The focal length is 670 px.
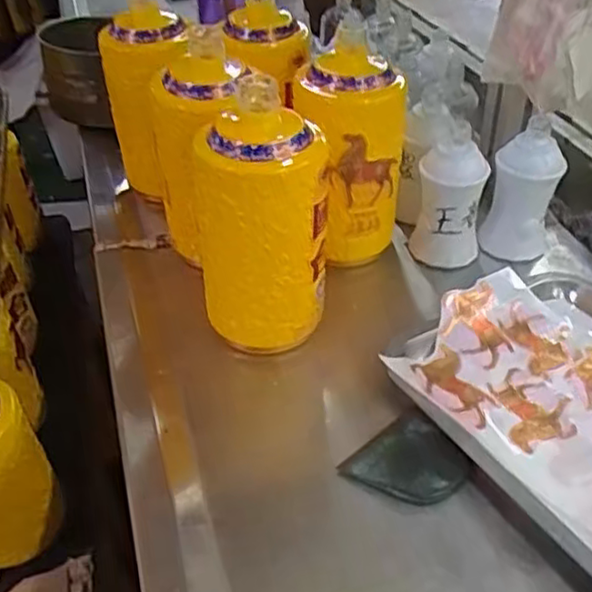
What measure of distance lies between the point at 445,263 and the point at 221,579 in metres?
0.34

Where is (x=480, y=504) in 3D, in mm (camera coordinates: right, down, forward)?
(110, 124, 398)

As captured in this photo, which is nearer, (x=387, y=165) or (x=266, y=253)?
(x=266, y=253)

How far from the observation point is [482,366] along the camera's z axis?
0.49m

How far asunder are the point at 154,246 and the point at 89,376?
0.57 metres

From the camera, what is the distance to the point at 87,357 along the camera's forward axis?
1.10 metres

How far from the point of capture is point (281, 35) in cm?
58.9

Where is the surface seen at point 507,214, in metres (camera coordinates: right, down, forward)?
(0.179, -0.069, 0.565)

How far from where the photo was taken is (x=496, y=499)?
15.77 inches

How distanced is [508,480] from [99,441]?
858 millimetres

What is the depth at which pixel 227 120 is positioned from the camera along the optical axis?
0.47 meters

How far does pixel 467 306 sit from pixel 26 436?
1.156 feet

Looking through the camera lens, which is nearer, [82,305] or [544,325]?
[544,325]

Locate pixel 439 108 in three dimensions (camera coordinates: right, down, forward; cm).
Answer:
(12.6, -16.4, 58.6)

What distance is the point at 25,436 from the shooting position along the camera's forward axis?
51.2cm

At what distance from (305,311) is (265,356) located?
45mm

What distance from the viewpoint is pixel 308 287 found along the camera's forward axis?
47.0cm

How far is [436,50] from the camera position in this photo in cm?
68.3

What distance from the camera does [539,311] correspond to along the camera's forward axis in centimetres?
52.8

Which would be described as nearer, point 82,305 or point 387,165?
point 387,165

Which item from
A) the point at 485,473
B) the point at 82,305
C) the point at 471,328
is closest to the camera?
the point at 485,473

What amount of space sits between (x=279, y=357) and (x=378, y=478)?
0.418 feet

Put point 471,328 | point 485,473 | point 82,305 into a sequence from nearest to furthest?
point 485,473
point 471,328
point 82,305
